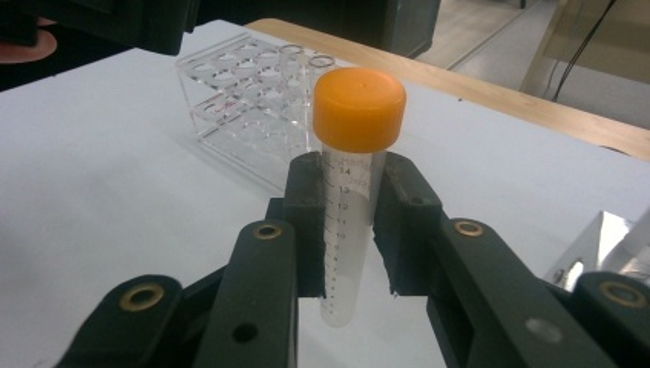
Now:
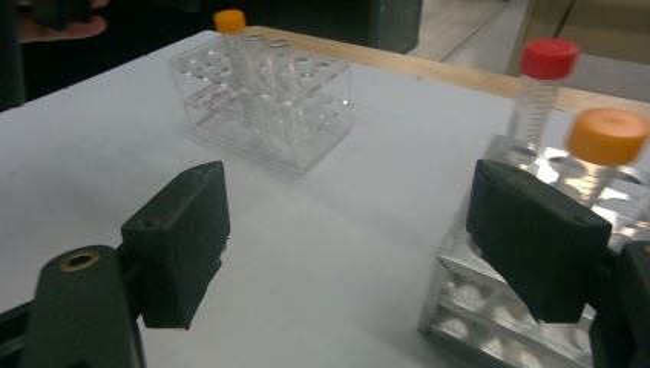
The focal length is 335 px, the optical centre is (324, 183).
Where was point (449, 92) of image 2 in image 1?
[493, 120]
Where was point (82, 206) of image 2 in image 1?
[60, 233]
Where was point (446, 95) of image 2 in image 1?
[490, 124]
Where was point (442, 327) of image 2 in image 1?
out of view
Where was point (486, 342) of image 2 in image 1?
out of view
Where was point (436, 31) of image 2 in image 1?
[449, 34]
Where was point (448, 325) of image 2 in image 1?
out of view
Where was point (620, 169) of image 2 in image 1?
out of view
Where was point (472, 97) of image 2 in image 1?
[520, 128]
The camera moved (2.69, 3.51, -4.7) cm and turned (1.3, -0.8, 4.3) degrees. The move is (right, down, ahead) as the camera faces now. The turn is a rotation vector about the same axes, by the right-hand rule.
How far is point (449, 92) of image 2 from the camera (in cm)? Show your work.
Same point in image 1: (493, 120)
Lens distortion: small
Corrected for the turn = (493, 120) rotated by (-1.3, 0.8, -4.3) degrees = (493, 115)
Shift in x = 493 − 449 = 44 px
Pixels from centre = 493 − 324 = 169 px
Depth = (focal length × move right − pixels from centre × move ahead) / shift = (335 × 2.69 − 169 × (-4.7)) / 44 = (901.15 − (-794.3)) / 44 = 1695.45 / 44 = 38.5 cm
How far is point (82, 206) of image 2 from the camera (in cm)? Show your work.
Same point in image 1: (60, 233)
Lens distortion: small
Corrected for the turn = (60, 233) rotated by (-1.3, 0.8, -4.3) degrees = (71, 260)
Shift in y = 260 − 206 = 54 px
Pixels from centre = 260 − 183 = 77 px
Depth = (focal length × move down − pixels from centre × move ahead) / shift = (335 × 3.51 − 77 × (-4.7)) / 54 = (1175.85 − (-361.9)) / 54 = 1537.75 / 54 = 28.5 cm
